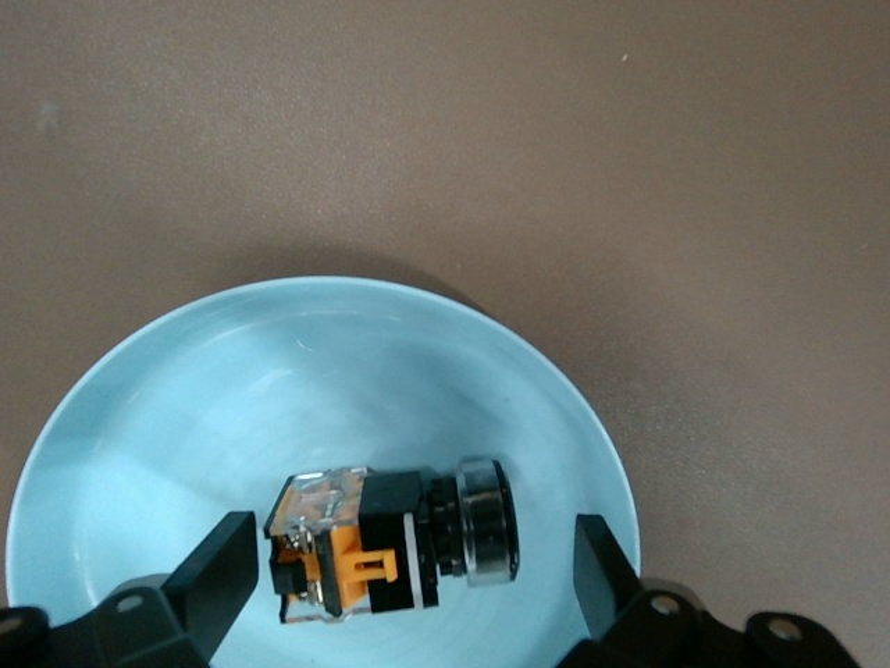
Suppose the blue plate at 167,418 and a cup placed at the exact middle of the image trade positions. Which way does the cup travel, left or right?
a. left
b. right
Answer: a
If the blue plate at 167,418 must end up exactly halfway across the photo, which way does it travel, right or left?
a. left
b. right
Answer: b
